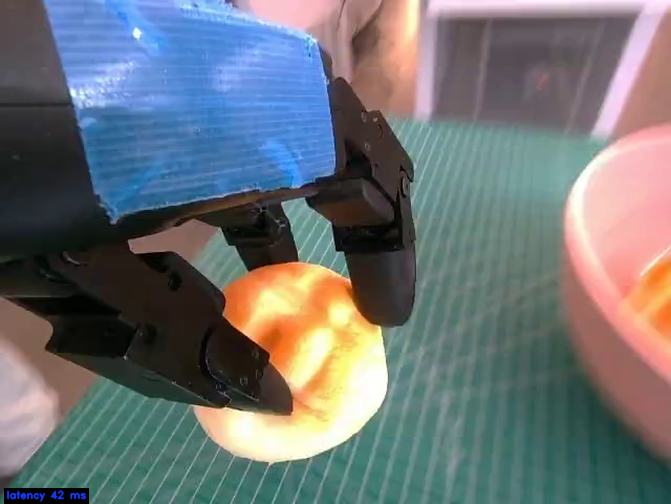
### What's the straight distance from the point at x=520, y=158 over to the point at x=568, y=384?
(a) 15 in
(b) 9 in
(b) 9 in

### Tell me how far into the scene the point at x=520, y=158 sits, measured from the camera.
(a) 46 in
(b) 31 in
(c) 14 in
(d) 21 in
(c) 14 in

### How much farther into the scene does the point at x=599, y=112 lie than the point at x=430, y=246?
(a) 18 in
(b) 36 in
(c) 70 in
(b) 36 in

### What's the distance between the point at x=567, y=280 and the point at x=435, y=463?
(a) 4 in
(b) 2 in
(a) 4 in

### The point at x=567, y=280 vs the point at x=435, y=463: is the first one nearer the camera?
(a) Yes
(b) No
(a) Yes

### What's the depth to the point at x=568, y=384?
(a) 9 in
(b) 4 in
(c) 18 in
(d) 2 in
(a) 9 in

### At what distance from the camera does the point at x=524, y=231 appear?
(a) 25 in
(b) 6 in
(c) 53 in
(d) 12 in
(d) 12 in

